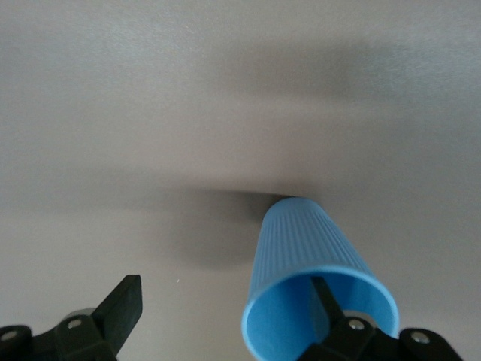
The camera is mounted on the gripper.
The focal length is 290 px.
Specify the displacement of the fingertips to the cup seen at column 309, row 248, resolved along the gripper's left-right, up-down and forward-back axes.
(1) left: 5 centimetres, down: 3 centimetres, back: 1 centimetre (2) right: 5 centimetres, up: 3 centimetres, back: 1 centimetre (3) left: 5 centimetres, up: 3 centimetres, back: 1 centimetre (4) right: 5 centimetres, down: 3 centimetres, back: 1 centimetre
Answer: (2) right: 5 centimetres, up: 3 centimetres, back: 1 centimetre
